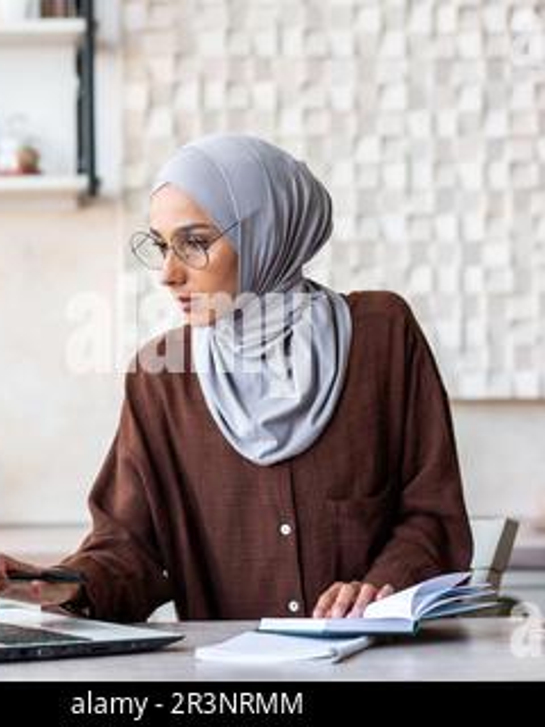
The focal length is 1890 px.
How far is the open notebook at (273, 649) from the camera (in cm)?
189.6
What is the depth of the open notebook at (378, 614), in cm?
199.9
